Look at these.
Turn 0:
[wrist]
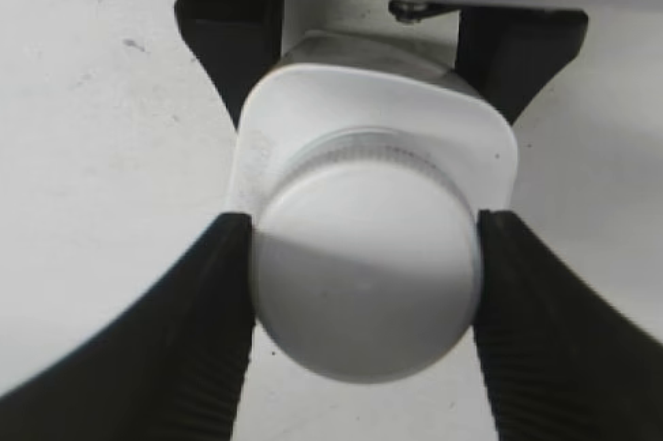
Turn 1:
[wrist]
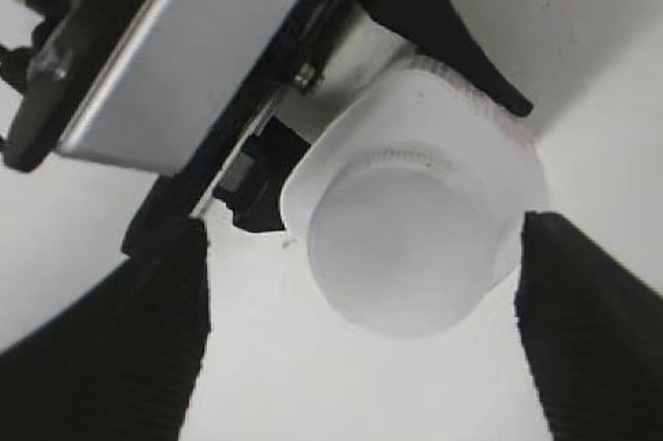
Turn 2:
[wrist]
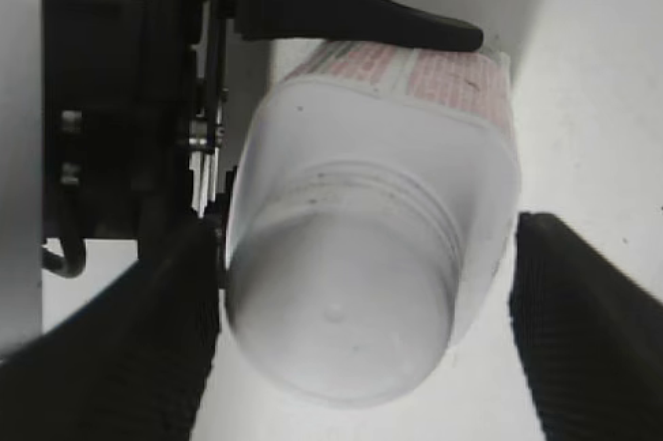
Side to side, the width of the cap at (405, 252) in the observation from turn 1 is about 3.7 cm.
